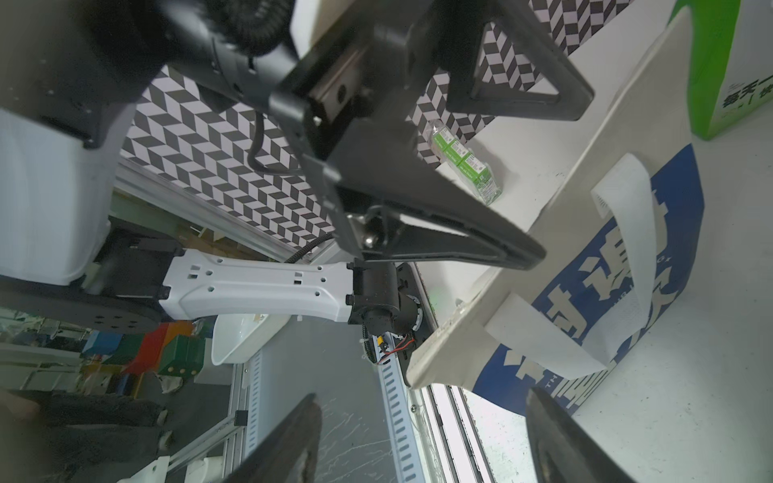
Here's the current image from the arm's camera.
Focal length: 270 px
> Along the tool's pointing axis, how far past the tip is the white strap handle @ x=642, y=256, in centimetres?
9.8
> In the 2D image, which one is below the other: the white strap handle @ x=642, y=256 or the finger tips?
the finger tips
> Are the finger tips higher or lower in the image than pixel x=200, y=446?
higher
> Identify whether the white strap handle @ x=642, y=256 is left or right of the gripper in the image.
right
